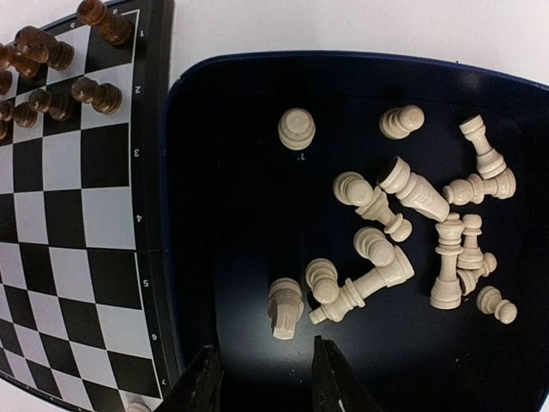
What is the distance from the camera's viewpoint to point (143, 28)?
124mm

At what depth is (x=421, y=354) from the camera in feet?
0.473

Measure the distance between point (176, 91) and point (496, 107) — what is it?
158 mm

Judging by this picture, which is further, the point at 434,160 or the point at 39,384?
the point at 39,384

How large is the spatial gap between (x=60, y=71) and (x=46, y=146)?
44mm

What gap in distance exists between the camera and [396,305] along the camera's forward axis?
14.2cm

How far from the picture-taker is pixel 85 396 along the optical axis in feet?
0.499

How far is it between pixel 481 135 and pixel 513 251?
0.076 metres

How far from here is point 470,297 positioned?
5.47 inches

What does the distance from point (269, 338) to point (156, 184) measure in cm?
9.9

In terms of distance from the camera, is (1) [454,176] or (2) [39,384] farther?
(2) [39,384]

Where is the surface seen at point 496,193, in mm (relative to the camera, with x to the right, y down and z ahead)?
(119, -7, 122)

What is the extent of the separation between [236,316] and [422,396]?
0.133 meters

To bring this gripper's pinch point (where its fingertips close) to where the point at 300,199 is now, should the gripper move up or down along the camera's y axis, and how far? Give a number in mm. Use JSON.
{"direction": "up", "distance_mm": 55}

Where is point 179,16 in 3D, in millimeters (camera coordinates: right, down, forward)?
(-50, -106, 137)

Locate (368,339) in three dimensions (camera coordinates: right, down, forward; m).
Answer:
(0.055, 0.073, 0.145)

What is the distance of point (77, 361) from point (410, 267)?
0.681 feet

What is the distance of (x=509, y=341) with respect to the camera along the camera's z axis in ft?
0.432

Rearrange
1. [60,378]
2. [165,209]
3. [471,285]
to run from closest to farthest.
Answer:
[165,209]
[471,285]
[60,378]

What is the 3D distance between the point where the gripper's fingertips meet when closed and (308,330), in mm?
60

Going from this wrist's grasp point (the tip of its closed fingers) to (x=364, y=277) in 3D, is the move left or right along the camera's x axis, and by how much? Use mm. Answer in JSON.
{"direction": "right", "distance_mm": 46}

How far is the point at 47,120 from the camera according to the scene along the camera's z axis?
0.133 m

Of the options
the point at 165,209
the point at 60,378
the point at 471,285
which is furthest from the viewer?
the point at 60,378

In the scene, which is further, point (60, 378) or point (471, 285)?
point (60, 378)

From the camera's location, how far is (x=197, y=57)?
0.139 m

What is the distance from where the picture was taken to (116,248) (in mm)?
137

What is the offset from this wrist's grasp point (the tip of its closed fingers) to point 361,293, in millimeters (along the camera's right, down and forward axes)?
(45, -11, 37)
